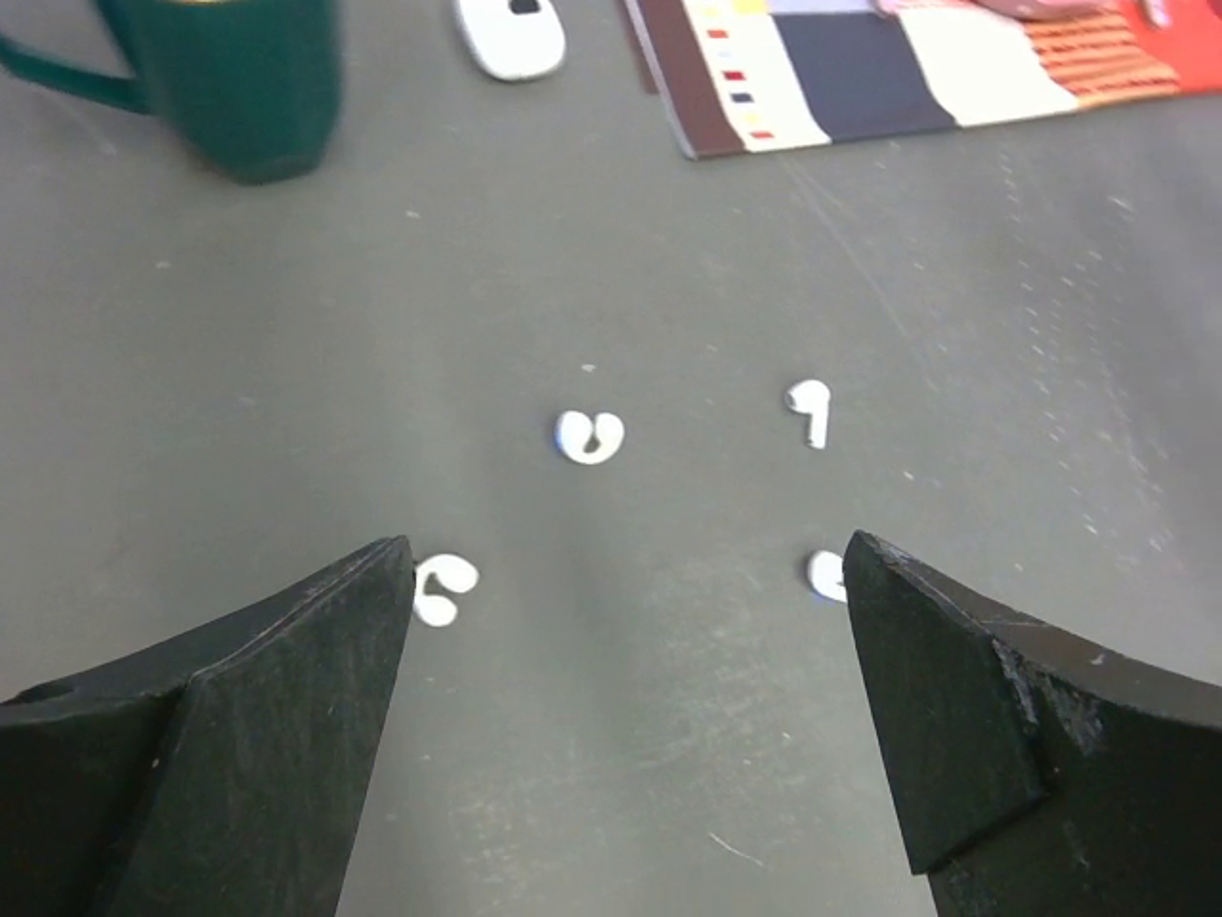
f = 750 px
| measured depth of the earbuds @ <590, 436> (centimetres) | 33.3 |
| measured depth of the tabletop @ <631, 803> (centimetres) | 29.9 |
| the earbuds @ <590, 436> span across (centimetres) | 2.1 |
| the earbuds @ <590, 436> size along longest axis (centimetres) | 3.1 |
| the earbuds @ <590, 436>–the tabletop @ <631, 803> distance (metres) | 0.153 |
